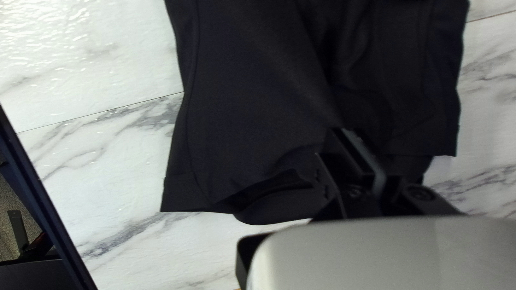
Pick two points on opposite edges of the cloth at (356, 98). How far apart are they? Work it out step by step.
Real size ≈ 26.2 cm
Endpoints: (183, 98), (457, 98)
Size in pixels = 457 - 183 = 274 px
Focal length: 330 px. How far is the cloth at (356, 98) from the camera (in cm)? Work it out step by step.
Distance = focal length * real size / size in pixels = 330 * 26.2 / 274 = 31.6 cm
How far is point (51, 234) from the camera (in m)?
0.391
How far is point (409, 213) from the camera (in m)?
0.106
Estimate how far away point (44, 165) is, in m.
0.343
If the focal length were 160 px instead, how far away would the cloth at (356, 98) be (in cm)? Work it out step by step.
Distance = focal length * real size / size in pixels = 160 * 26.2 / 274 = 15.3 cm
